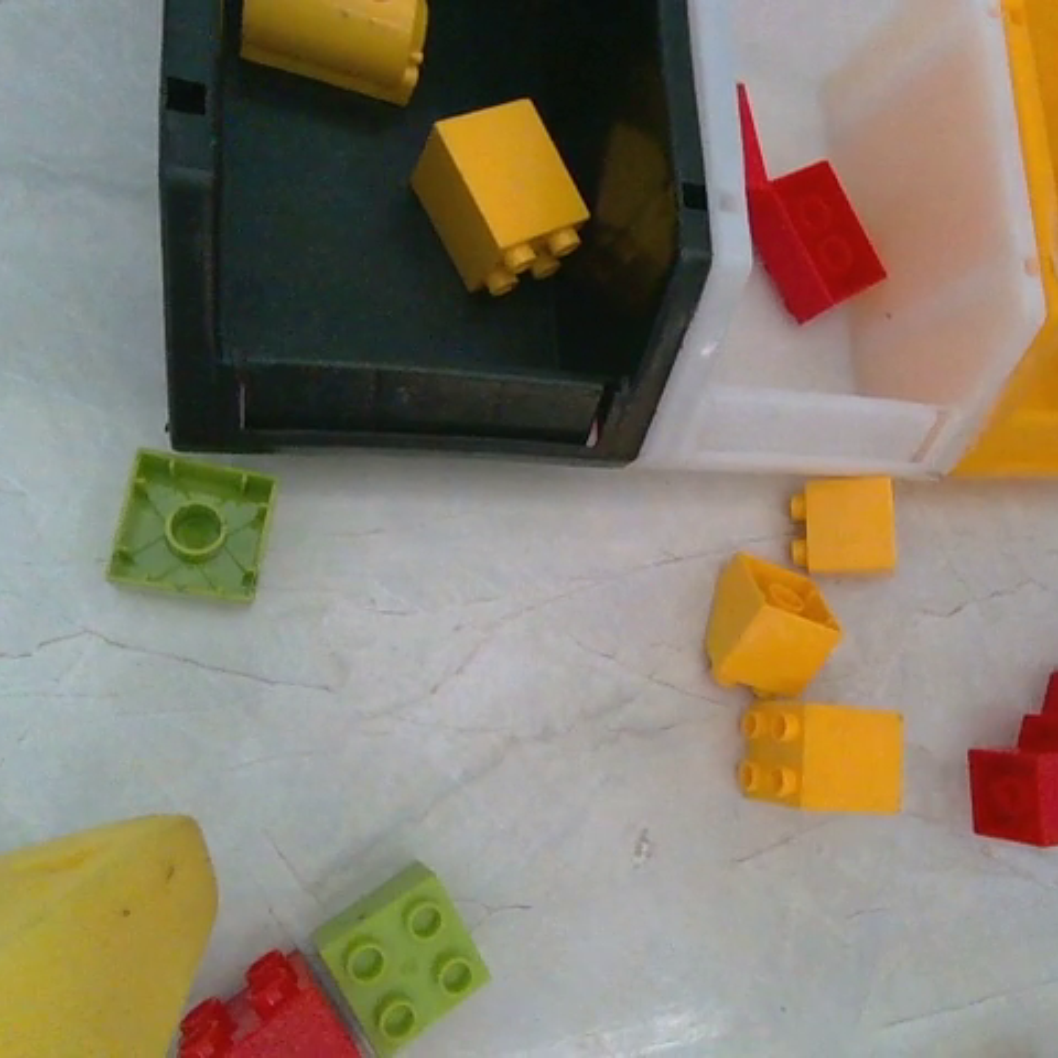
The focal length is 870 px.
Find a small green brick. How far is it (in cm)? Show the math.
Location: (400, 957)
Edge pixels: (363, 900), (440, 1016)
Size in the image = sqrt((440 - 363)**2 + (1016 - 900)**2) = 139 px
Actual size ~ 3.4 cm
Depth = focal length * actual size / size in the image = 870 * 3.4 / 139 = 21.3 cm
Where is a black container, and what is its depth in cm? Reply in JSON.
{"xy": [327, 325], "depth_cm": 24.4}
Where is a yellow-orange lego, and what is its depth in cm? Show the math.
Location: (494, 186)
Edge pixels: (459, 118), (541, 277)
Size in the image = sqrt((541 - 459)**2 + (277 - 118)**2) = 179 px
Actual size ~ 4.9 cm
Depth = focal length * actual size / size in the image = 870 * 4.9 / 179 = 23.8 cm
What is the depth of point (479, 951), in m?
0.238
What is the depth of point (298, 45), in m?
0.237
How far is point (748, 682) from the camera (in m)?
0.275
